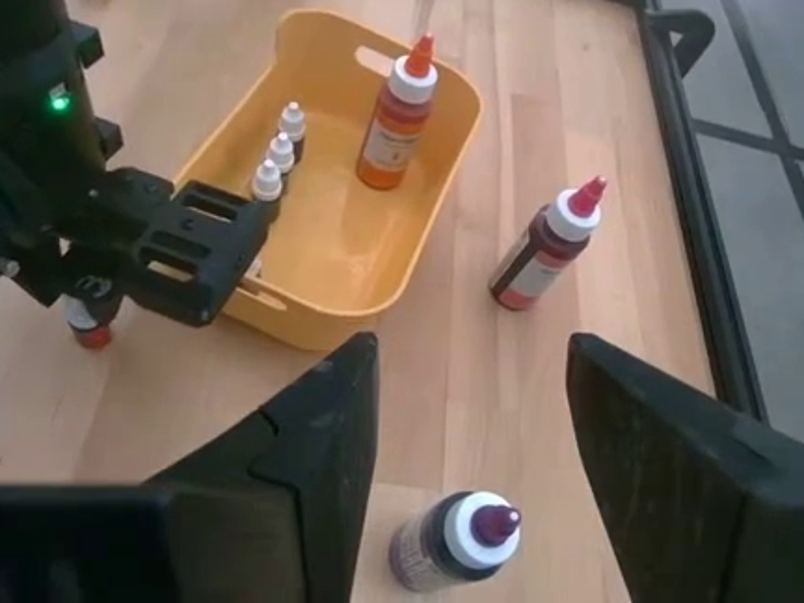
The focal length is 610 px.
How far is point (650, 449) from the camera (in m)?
0.074
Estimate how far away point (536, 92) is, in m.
0.542
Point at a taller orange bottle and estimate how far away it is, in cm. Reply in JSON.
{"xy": [397, 114], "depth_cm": 37.1}
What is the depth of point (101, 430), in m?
0.304
